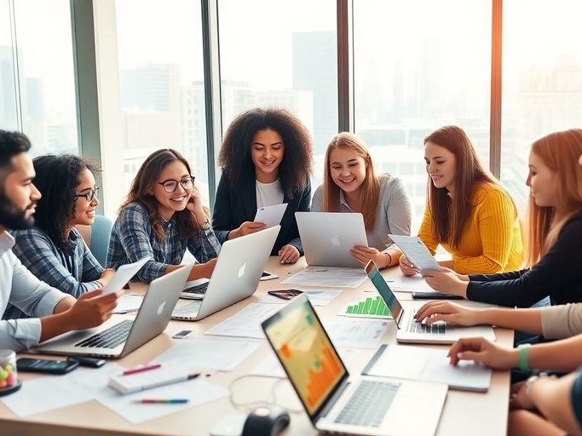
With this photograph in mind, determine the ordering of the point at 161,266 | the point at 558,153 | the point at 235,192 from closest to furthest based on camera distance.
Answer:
the point at 558,153, the point at 161,266, the point at 235,192

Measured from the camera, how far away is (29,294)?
2.15 metres

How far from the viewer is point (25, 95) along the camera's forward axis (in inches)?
172

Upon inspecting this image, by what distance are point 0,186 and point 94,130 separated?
9.17 feet

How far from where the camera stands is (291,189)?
11.7ft

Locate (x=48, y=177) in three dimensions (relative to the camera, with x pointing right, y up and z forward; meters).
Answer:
(-0.94, 0.16, 2.65)

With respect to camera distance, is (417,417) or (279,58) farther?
(279,58)

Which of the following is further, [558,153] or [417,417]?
[558,153]

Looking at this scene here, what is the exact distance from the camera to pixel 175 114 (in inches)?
198

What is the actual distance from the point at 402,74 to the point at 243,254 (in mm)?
2626

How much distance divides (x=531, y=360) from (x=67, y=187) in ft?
6.02

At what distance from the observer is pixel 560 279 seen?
79.4 inches

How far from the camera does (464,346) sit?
63.3 inches

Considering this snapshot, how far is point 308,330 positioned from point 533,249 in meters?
1.23

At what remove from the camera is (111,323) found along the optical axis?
2.02 metres

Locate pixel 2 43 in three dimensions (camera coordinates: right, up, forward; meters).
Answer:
(-1.75, 1.06, 4.15)

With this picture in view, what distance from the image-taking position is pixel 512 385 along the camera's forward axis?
1823 mm

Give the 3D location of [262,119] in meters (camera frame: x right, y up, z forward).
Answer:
(-0.15, 0.53, 3.62)

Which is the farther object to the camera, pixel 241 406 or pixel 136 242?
pixel 136 242

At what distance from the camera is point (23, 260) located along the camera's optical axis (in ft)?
8.04

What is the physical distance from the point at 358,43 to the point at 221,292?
9.28 feet

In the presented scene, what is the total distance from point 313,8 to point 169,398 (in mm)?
3665

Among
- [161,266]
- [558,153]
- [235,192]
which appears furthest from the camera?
[235,192]
